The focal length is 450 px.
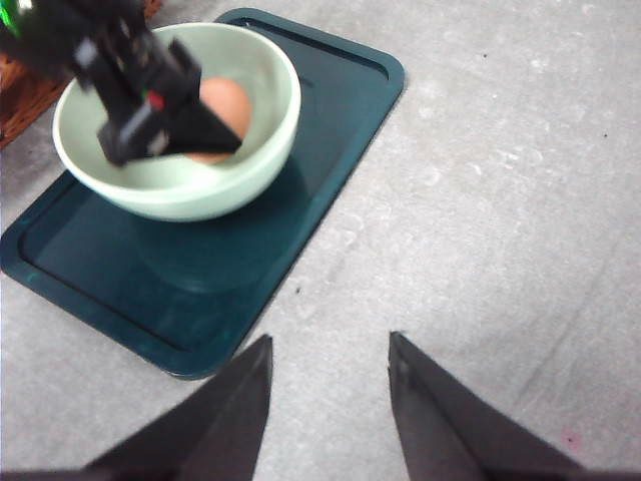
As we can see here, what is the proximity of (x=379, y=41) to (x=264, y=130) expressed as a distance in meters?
0.14

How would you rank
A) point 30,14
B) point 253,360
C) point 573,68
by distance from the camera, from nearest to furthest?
point 253,360 < point 30,14 < point 573,68

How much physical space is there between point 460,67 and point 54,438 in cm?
34.9

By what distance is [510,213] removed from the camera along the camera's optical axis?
0.28m

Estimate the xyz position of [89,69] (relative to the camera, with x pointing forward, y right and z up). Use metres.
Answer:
(0.187, -0.099, 0.070)

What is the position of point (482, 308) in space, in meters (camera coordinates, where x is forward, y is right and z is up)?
(0.255, 0.086, -0.039)

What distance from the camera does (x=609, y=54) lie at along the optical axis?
35.1cm

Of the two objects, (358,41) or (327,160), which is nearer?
(327,160)

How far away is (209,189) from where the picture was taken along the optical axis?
217 mm

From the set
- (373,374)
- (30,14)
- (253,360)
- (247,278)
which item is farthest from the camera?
(247,278)

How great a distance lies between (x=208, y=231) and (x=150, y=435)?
20.8 centimetres

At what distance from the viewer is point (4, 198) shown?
290 millimetres

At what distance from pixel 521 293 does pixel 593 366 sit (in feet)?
0.17

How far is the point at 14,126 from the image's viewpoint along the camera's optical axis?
0.31 metres

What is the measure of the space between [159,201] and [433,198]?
165 millimetres

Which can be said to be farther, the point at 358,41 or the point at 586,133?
the point at 358,41

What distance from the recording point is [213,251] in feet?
0.88

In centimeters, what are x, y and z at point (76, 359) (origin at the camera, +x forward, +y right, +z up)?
(24.2, -13.4, -6.4)

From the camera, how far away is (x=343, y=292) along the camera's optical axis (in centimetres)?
26.0

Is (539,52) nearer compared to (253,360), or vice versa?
(253,360)

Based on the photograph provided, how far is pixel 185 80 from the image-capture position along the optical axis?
207mm

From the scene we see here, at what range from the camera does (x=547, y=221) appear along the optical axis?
11.07 inches

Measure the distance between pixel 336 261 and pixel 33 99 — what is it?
0.24 m
